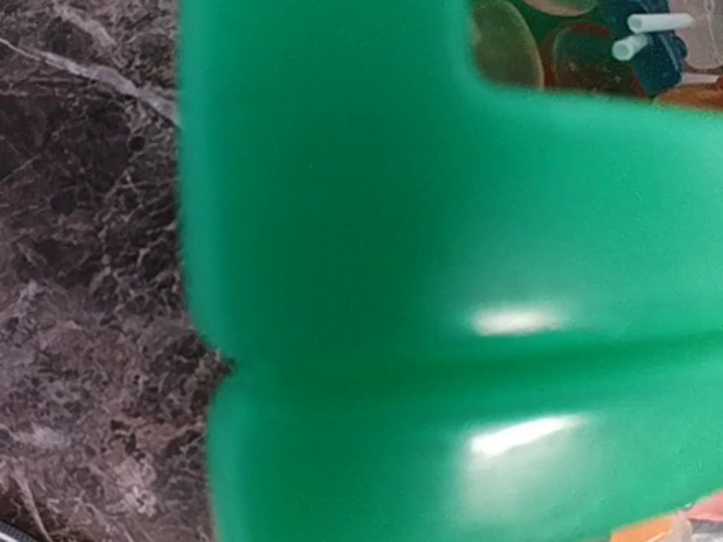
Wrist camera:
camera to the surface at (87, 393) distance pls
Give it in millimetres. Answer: 119
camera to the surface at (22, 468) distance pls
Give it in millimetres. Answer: 121
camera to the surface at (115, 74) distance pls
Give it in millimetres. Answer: 109
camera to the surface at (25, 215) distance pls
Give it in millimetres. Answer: 112
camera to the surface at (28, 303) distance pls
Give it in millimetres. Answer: 115
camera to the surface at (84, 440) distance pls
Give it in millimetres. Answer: 121
